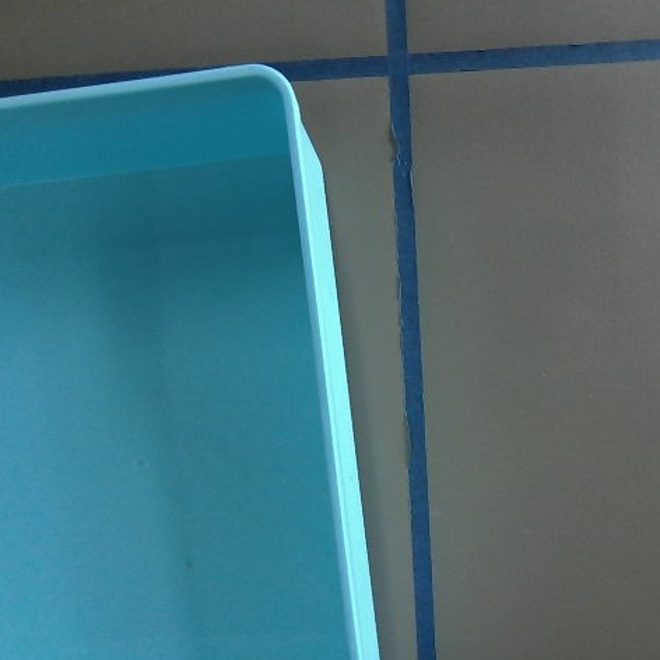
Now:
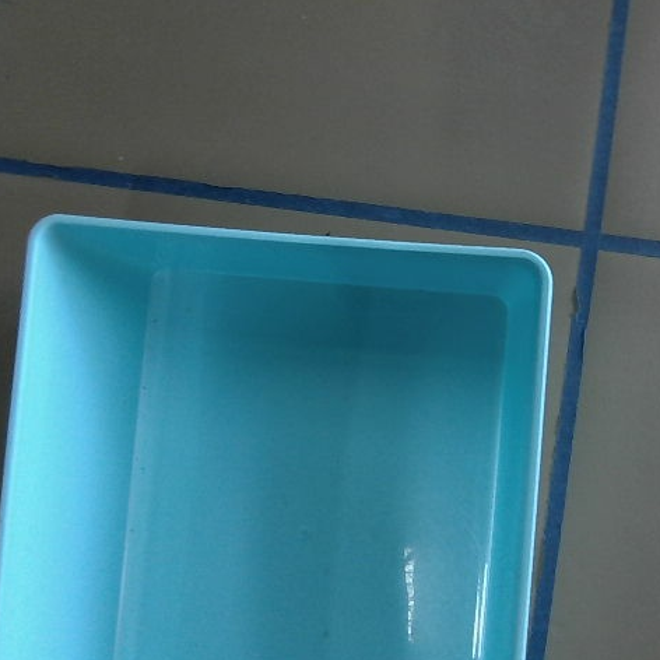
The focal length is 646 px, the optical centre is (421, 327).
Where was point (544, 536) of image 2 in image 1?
[406, 413]
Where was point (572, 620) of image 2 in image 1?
[452, 496]
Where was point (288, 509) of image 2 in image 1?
[117, 439]
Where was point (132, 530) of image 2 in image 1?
out of view
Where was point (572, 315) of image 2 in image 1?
[392, 157]
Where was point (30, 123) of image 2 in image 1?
out of view
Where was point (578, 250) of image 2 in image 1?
[386, 80]
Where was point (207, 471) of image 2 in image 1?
[18, 416]
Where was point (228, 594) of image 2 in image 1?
[73, 544]
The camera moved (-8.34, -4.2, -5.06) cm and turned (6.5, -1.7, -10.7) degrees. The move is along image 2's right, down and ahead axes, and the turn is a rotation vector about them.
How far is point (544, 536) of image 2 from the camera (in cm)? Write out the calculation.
In image 1: (406, 413)
Lens distortion: small
With the camera's turn undone = (406, 413) rotated by (-6.5, 1.7, 10.7) degrees = (402, 486)
Disparity in x = 402 − 544 = -142 px
Pixels from centre = 402 − 421 = -19 px
Depth = (focal length × move right − pixels from centre × move ahead) / disparity = (646 × (-8.34) − (-19) × (-5.06)) / (-142) = (-5387.64 − 96.14) / (-142) = -5483.78 / (-142) = 38.6 cm
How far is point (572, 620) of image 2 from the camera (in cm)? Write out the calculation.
In image 1: (452, 496)
Lens distortion: small
With the camera's turn undone = (452, 496) rotated by (-6.5, 1.7, 10.7) degrees = (432, 582)
Disparity in x = 432 − 572 = -140 px
Pixels from centre = 432 − 421 = 11 px
Depth = (focal length × move right − pixels from centre × move ahead) / disparity = (646 × (-8.34) − 11 × (-5.06)) / (-140) = (-5387.64 − (-55.66)) / (-140) = -5331.98 / (-140) = 38.1 cm
